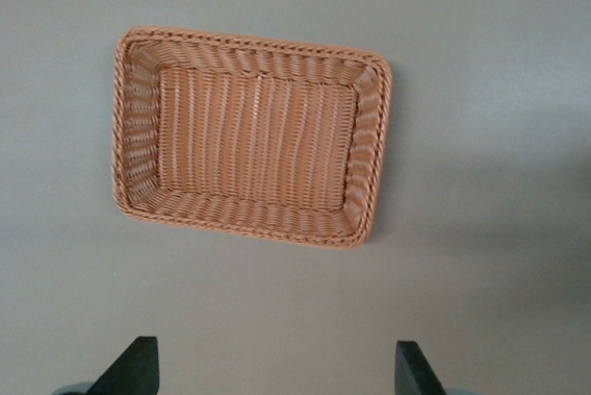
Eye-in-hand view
Input: If the hand keeps moving straight where it points, how far until the fingertips are level with the brown basket at x=250, y=137, in meters?
Output: About 0.412 m.
Input: What's the left-right and up-down distance between where the gripper is pointing and the brown basket at x=250, y=137, in meters?
Output: Left: 0.064 m, up: 0.128 m.
